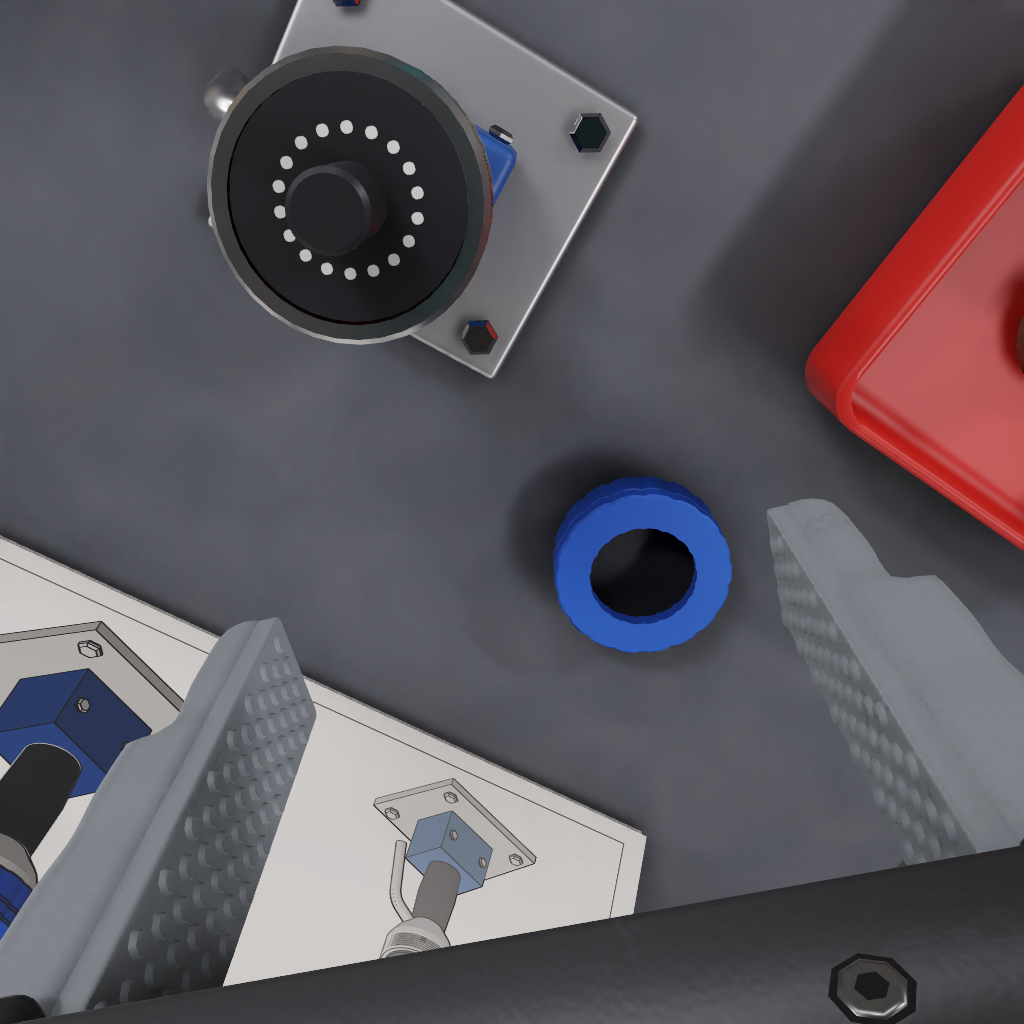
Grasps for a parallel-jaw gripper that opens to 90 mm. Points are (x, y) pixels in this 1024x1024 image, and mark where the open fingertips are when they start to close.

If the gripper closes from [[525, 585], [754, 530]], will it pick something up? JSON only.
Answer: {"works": true}

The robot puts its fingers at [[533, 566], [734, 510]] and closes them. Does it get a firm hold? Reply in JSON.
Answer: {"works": true}

